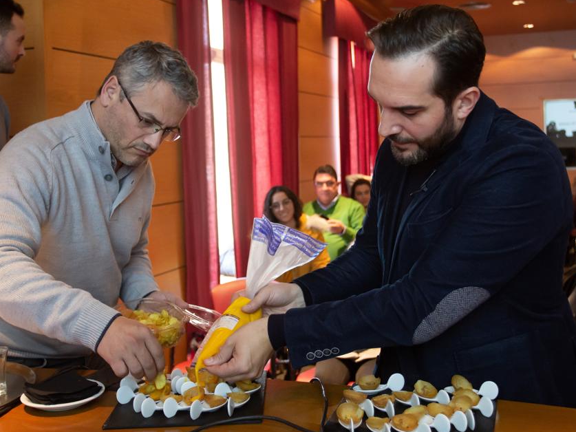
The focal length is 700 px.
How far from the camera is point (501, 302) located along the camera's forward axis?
4.88 feet

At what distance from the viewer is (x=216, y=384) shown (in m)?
1.43

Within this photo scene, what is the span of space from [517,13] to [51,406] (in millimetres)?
10079

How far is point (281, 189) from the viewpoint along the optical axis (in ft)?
15.8

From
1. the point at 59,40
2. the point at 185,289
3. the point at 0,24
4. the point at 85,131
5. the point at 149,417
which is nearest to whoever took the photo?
the point at 149,417

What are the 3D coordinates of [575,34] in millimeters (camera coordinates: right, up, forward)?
(5080, 3216, 12078)

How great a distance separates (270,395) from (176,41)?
3371 mm

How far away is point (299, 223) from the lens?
4873mm

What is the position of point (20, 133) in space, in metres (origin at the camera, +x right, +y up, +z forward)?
(-0.67, 0.21, 1.78)

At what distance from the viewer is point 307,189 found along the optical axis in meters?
6.96

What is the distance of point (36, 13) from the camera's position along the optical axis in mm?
3192

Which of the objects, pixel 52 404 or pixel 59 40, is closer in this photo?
pixel 52 404

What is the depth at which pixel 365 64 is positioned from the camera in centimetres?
907

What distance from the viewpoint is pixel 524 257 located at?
1423 mm

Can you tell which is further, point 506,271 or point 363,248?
point 363,248

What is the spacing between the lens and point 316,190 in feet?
19.4

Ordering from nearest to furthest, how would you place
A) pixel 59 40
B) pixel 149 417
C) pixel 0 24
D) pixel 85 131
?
1. pixel 149 417
2. pixel 85 131
3. pixel 0 24
4. pixel 59 40

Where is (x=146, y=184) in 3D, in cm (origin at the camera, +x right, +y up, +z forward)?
(-41, 9, 205)

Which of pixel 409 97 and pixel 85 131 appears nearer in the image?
pixel 409 97

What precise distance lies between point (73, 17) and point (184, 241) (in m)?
1.65

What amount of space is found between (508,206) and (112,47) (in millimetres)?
2855

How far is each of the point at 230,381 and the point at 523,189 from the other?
0.72 meters

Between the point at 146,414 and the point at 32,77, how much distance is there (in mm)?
2336
